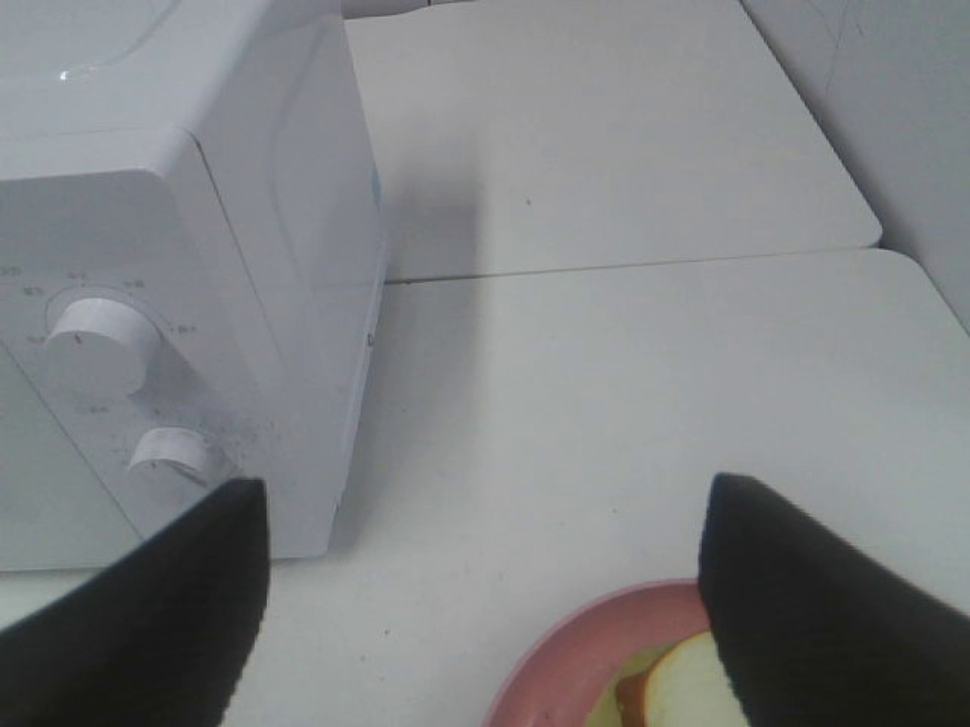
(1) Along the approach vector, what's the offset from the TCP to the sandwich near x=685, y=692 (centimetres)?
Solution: Roughly 13.1 centimetres
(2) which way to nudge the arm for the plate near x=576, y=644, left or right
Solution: Right
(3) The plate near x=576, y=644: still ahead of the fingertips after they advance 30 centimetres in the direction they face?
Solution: No
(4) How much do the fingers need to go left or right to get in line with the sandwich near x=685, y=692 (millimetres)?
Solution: 83 millimetres right
